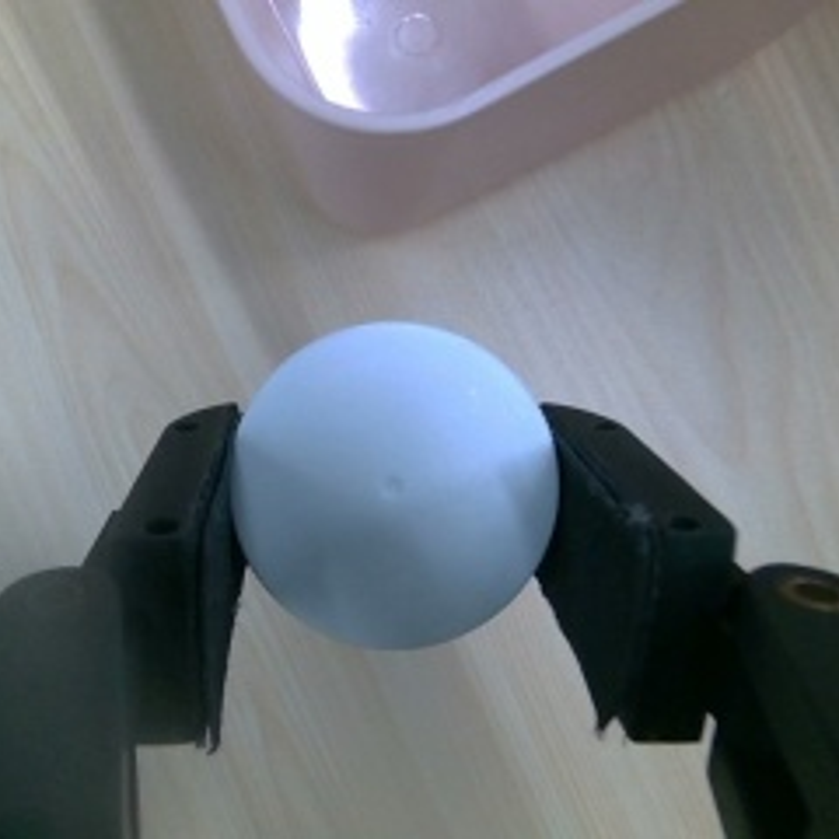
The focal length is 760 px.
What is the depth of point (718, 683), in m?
0.073
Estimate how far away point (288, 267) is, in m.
0.241
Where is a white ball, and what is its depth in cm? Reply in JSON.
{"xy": [396, 463], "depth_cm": 8.8}
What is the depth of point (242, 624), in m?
0.251
